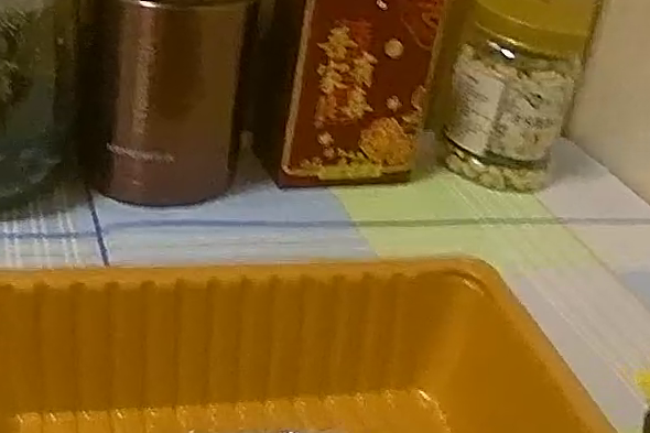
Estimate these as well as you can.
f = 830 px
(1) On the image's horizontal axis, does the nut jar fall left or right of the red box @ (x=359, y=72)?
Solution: right
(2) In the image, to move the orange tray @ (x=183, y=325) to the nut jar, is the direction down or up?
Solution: up
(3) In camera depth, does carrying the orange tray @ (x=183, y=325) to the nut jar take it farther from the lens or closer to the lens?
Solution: farther
